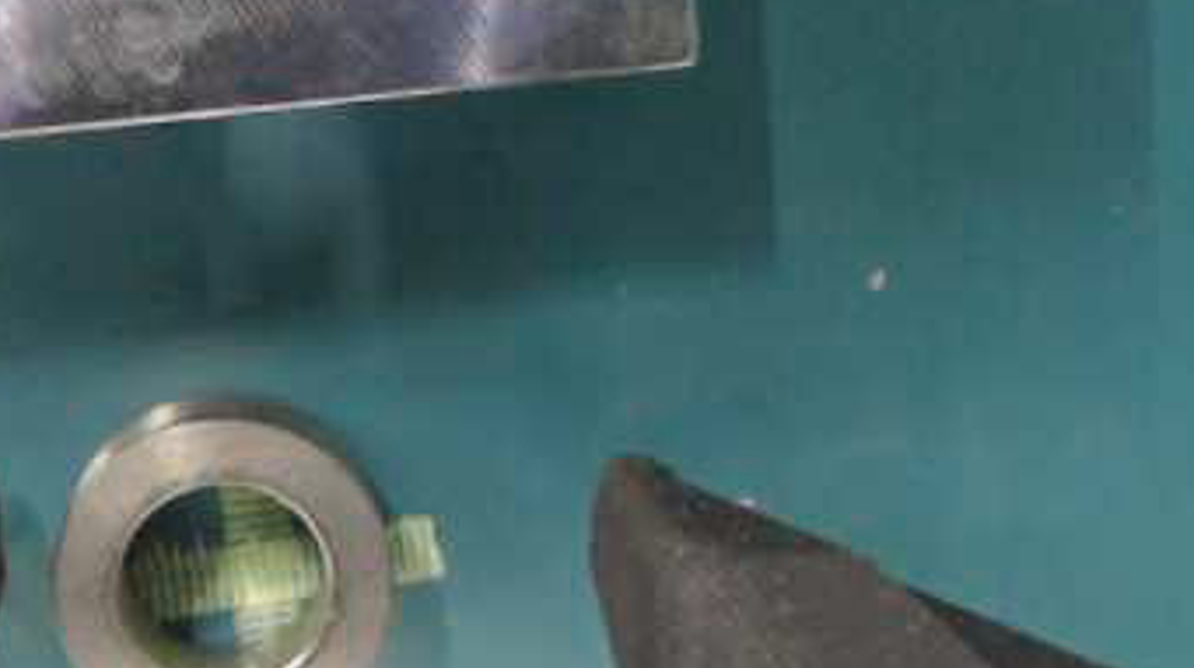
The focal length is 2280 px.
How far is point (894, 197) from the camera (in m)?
0.168
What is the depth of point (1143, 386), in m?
0.172
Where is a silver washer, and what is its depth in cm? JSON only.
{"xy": [201, 442], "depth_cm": 16.7}
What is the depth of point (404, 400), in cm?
17.0
